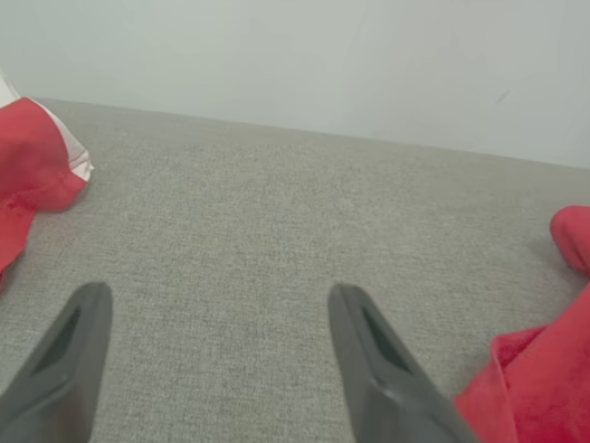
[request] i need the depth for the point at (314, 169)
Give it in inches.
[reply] 14.6
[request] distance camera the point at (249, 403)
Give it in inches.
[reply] 7.7
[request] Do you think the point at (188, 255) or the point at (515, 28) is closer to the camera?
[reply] point at (188, 255)
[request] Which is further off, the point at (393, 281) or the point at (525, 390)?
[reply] point at (393, 281)
